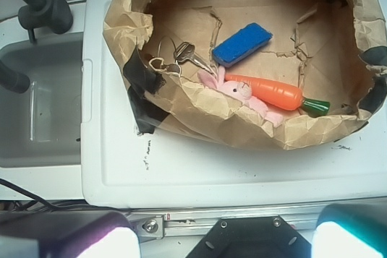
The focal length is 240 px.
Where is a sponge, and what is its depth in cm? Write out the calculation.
Position in the image: (242, 44)
Edges: (216, 60), (265, 29)
Apparent span = sqrt((265 - 216)**2 + (60 - 29)**2) = 58 px
Physical span ~ 7.2 cm
Distance = focal length * physical span / apparent span = 240 * 7.2 / 58 = 29.8 cm
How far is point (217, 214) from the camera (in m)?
0.28
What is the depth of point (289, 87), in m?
0.27
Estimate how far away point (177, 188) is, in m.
0.28
